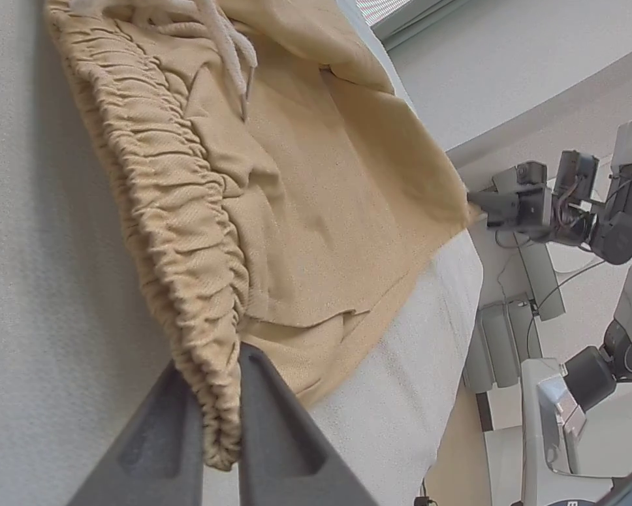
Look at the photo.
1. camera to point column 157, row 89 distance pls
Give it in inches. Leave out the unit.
3.3
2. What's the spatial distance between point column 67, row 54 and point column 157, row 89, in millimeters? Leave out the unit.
30
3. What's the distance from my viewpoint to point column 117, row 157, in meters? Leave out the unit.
0.072
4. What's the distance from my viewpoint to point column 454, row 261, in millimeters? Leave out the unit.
653
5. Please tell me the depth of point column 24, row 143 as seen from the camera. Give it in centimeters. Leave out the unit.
7.1
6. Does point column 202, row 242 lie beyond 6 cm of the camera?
Yes.
